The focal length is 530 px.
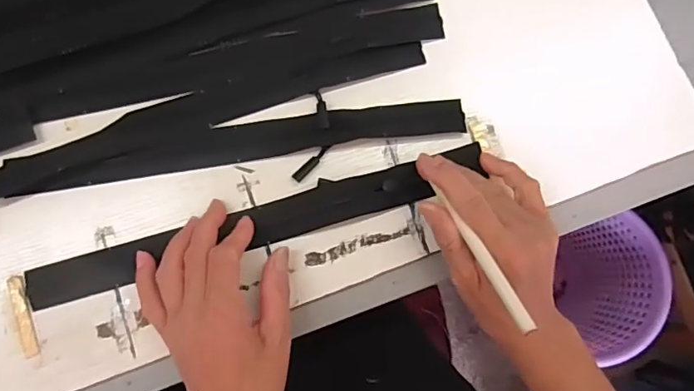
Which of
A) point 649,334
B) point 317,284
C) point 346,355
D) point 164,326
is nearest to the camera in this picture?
point 164,326

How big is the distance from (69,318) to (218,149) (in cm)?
16.4

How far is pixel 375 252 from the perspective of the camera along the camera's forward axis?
402 millimetres

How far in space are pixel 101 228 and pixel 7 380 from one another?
0.407 feet

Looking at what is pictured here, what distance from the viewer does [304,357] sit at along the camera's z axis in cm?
52.8

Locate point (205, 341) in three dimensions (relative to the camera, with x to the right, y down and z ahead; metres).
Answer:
(-0.089, 0.091, 0.330)

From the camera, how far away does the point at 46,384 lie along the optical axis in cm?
37.3

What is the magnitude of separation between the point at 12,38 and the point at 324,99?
24.4cm

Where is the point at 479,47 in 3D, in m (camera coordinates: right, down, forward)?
(0.107, -0.120, 0.429)

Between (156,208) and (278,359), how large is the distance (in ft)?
0.478

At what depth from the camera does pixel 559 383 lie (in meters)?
0.373

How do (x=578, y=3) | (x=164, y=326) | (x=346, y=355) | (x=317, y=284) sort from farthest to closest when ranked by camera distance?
(x=346, y=355) → (x=578, y=3) → (x=317, y=284) → (x=164, y=326)

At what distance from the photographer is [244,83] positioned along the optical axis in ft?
1.344

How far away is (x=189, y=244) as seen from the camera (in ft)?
1.196

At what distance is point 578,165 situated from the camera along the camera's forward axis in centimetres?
42.5

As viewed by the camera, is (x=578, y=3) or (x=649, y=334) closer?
(x=578, y=3)

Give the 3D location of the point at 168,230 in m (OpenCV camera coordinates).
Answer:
(-0.134, 0.026, 0.390)

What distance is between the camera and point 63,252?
1.261 ft

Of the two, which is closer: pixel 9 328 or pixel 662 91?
pixel 9 328

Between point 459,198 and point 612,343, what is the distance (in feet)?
2.319

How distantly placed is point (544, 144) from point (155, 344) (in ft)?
1.097

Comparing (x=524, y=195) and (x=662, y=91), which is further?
(x=662, y=91)

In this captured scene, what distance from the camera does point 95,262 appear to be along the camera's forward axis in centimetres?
38.5
